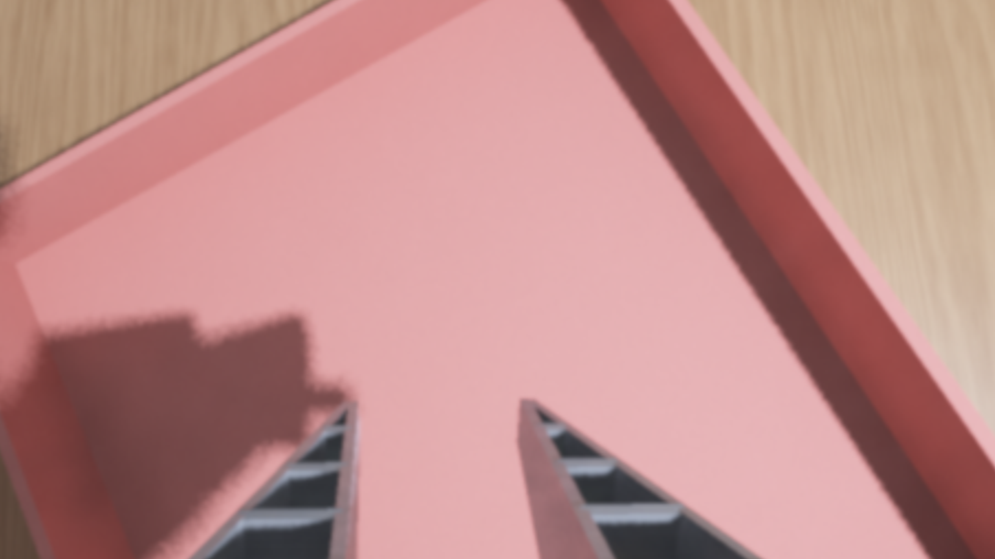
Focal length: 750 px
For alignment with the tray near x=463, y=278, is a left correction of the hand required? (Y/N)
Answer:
N
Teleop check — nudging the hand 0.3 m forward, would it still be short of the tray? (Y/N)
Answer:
N
